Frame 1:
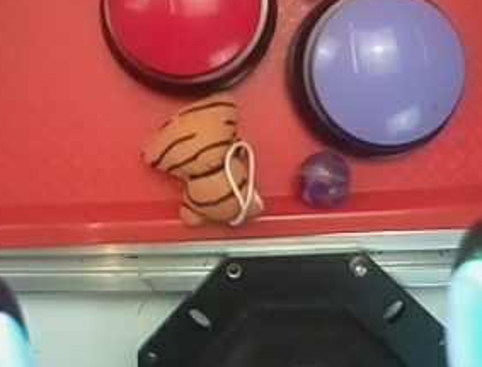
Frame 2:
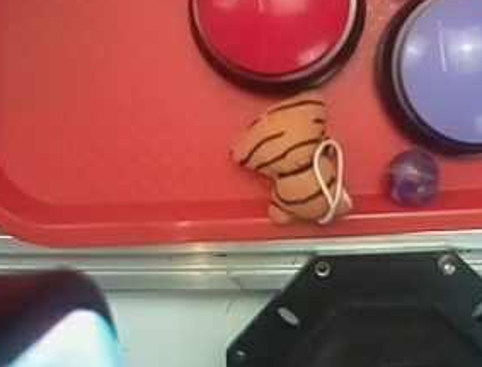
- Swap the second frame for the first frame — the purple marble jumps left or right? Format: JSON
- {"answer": "left"}
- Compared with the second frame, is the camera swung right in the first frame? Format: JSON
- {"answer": "yes"}
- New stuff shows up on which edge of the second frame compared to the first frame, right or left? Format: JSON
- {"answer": "left"}
